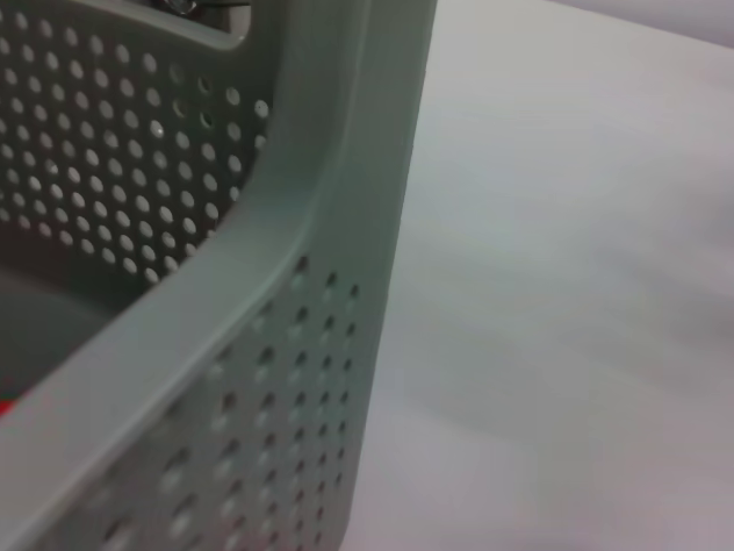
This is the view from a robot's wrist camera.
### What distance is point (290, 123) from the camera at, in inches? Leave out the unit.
3.3

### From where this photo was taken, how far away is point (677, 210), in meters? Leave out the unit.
0.382

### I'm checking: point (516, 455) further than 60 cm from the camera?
Nope

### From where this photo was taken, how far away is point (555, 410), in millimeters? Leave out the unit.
274

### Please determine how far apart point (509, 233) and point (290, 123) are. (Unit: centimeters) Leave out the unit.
28.6

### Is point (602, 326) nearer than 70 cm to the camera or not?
Yep

